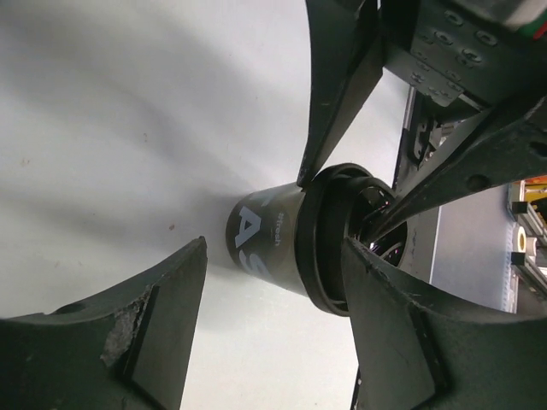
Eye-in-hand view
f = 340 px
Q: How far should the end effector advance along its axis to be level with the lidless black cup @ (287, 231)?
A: roughly 2.3 centimetres
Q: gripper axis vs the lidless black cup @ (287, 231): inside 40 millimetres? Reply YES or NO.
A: YES
